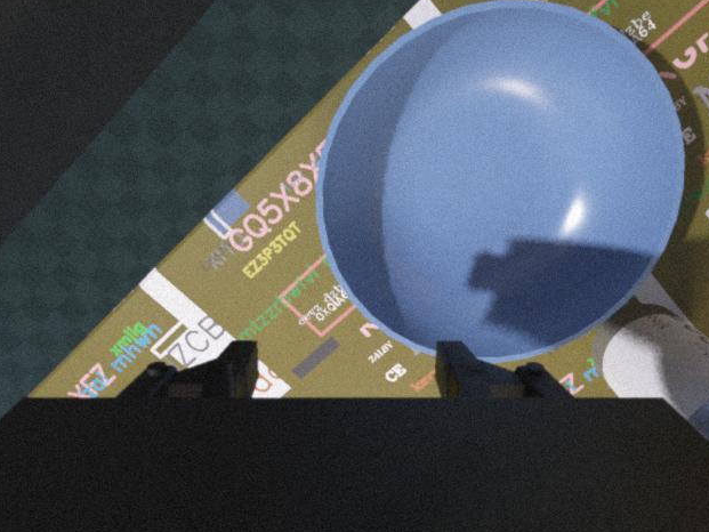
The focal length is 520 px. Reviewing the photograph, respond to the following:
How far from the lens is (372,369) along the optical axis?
31.4cm

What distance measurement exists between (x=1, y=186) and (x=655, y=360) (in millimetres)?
1009

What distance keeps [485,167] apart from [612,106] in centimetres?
6.3

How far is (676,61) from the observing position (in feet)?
0.840

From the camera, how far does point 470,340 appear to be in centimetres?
26.8

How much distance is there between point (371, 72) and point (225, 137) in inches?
37.55

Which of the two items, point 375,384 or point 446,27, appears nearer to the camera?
point 446,27

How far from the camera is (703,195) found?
0.914 ft

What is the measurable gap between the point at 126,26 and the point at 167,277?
2.159ft

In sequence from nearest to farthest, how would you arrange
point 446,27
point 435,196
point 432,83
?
point 446,27 → point 432,83 → point 435,196

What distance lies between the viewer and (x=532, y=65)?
24.1 cm

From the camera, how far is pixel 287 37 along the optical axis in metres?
1.040

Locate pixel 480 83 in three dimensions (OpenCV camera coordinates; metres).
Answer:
(0.061, -0.088, 0.252)

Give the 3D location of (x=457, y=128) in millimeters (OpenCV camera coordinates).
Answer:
(52, -69, 263)

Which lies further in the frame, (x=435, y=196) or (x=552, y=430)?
(x=435, y=196)

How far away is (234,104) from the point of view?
3.552ft

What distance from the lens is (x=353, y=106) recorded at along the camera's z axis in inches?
8.88
